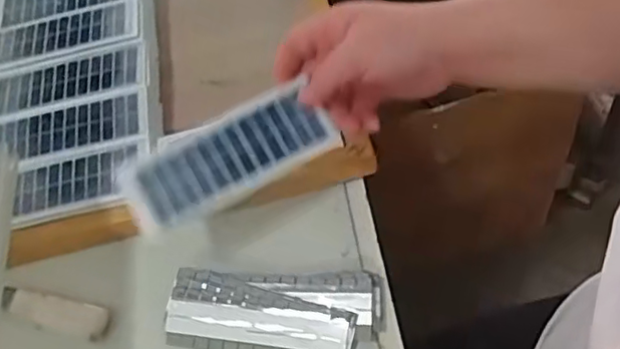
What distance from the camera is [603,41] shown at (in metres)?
0.38

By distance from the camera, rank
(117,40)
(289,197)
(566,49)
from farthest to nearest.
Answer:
(117,40) → (289,197) → (566,49)

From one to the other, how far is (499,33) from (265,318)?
23.8 cm

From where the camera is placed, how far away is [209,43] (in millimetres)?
571

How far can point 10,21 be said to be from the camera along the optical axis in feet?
1.90

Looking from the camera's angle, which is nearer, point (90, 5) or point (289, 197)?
point (289, 197)

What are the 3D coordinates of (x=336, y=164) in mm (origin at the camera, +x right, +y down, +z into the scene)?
(20, -7, 472)

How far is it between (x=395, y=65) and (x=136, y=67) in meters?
0.24

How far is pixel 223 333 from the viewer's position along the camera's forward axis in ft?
1.40

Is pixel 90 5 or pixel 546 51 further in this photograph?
pixel 90 5

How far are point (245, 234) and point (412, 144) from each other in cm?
44.9

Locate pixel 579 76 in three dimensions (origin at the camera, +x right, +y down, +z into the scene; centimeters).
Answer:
(17.3, -6.3, 40.2)

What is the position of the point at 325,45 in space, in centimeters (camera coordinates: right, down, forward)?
(1.1, -8.7, 42.4)

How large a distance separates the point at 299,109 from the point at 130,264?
0.572 feet

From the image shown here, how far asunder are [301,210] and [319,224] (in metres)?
0.02

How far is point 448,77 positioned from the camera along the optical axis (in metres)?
0.41

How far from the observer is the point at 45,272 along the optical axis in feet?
1.59

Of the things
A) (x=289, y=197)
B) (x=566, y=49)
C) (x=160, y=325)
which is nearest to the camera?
(x=566, y=49)

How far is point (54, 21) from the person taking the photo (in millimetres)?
567

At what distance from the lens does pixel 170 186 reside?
40.9 cm

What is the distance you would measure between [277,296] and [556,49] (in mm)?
241

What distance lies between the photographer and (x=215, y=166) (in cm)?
41.7

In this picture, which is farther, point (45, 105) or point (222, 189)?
point (45, 105)
